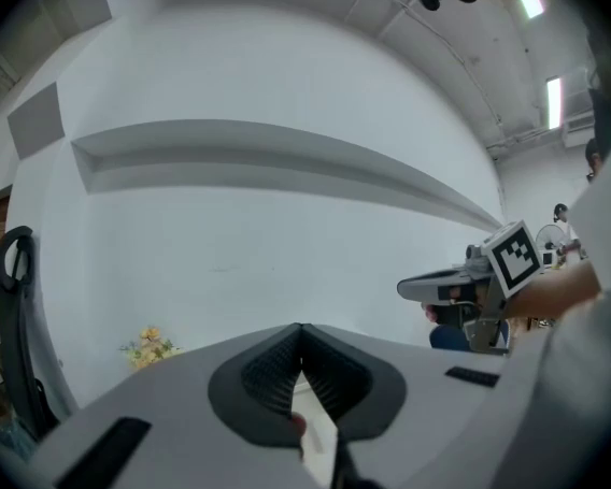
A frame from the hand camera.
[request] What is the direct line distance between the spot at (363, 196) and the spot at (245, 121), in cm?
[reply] approx 56.6 cm
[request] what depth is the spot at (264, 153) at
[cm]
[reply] 55.4 cm or so.
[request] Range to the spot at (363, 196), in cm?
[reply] 72.2 cm.
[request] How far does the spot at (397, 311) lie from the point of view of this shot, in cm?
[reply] The camera is 77.5 cm from the spot at (397, 311).
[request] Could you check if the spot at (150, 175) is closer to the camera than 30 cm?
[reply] no
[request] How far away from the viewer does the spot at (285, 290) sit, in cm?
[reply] Roughly 55.7 cm.
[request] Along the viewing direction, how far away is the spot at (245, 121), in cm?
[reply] The spot at (245, 121) sits about 38.3 cm away.
